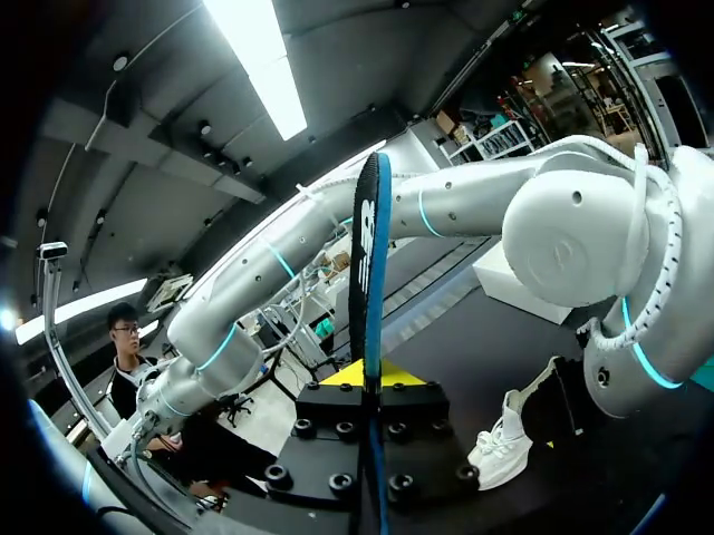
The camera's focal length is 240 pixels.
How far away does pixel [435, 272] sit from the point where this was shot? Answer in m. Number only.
1.400
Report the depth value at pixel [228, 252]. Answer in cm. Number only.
442.1
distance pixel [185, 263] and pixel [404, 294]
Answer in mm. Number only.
5535
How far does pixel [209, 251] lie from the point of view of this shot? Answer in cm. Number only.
437.0
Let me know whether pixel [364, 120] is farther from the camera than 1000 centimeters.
No.
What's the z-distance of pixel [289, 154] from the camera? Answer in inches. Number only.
161.9
